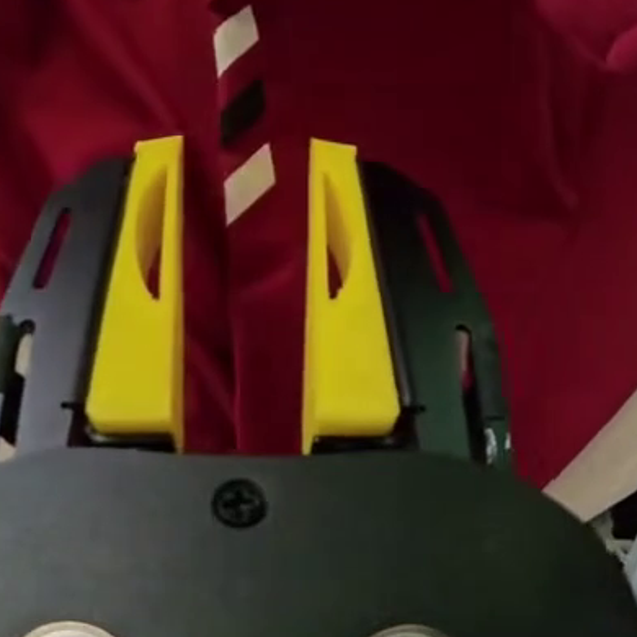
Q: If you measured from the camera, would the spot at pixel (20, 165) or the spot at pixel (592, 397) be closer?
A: The spot at pixel (20, 165).
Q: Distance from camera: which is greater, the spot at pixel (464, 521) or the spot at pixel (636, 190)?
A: The spot at pixel (636, 190).
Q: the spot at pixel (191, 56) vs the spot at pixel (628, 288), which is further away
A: The spot at pixel (628, 288).
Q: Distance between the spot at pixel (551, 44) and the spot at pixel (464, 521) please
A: 9 inches.
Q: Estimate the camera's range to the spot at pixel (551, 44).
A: 7 inches.
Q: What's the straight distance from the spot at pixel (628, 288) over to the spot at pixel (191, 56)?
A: 10 inches.
